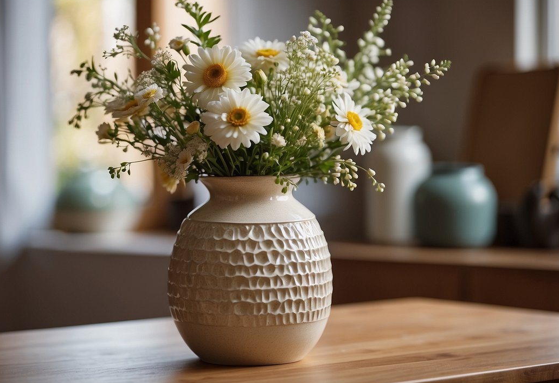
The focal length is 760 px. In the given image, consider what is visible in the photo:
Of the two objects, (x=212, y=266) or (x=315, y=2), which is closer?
(x=212, y=266)

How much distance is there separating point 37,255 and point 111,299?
1.48ft

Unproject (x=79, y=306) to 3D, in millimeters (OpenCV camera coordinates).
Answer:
(-777, 449, 2958)

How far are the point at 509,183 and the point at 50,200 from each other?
1916 millimetres

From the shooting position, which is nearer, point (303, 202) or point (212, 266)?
point (212, 266)

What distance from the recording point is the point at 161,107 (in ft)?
3.41

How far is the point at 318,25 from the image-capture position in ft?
9.80

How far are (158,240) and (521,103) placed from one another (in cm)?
140

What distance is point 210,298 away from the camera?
3.22 ft

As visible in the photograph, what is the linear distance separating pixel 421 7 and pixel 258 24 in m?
0.63

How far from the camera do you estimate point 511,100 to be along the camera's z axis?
101 inches

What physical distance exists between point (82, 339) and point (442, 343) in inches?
22.3

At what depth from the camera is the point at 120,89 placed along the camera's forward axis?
105cm

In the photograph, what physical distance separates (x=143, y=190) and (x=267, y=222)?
7.67 ft

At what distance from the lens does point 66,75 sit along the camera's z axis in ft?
11.1

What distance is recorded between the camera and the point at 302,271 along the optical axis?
1.00 metres

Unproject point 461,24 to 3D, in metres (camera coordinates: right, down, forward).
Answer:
(0.67, -0.61, 2.81)

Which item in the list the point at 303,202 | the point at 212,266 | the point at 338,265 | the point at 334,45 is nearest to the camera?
the point at 212,266

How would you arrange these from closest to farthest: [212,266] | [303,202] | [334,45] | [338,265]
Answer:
1. [212,266]
2. [334,45]
3. [338,265]
4. [303,202]

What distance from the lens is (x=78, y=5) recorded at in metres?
3.34

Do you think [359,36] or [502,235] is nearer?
[502,235]

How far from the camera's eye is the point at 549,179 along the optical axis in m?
2.45

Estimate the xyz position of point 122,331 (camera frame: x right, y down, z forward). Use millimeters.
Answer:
(-267, 237, 1291)
